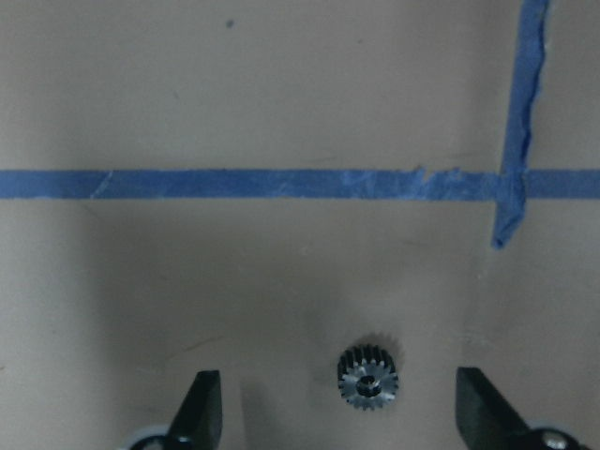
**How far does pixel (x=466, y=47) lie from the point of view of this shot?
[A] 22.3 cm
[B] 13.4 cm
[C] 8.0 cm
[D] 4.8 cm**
B

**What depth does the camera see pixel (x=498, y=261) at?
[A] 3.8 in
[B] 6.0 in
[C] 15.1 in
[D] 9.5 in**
B

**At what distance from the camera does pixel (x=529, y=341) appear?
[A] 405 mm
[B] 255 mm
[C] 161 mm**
C

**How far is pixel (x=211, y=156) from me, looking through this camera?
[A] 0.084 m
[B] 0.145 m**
B

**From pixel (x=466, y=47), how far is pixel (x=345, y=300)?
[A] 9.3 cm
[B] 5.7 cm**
A

